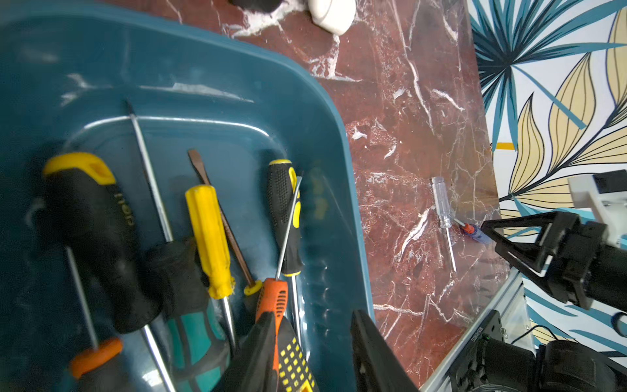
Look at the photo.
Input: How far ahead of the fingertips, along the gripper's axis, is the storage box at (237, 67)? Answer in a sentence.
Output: Along the tool axis, the storage box at (237, 67) sits beyond the tool tip by 7.5cm.
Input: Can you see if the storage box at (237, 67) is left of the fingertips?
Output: yes
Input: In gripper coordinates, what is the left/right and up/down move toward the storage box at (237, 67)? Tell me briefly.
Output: Go 4.1cm left and 9.2cm up.
